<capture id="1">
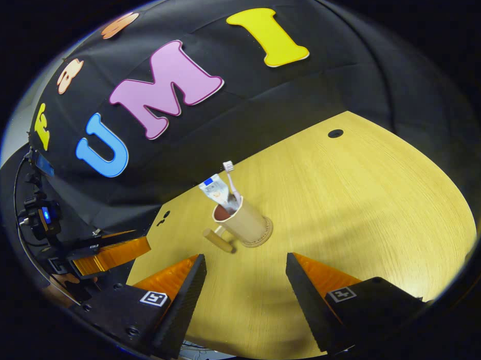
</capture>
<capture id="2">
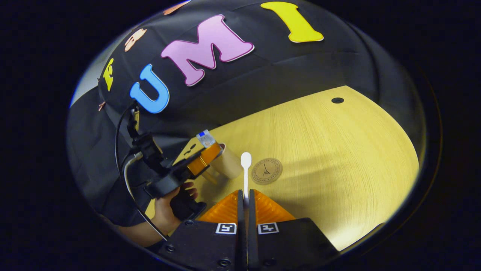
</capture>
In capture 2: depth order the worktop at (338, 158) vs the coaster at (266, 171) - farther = coaster
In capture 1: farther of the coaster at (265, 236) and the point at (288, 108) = point at (288, 108)
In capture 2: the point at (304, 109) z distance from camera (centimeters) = 42.6
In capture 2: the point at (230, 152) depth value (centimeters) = 33.3
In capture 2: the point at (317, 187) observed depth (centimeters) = 19.2
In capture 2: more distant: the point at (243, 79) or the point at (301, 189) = point at (243, 79)
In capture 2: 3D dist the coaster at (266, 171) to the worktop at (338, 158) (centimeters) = 19.0
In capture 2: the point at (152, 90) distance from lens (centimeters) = 50.9
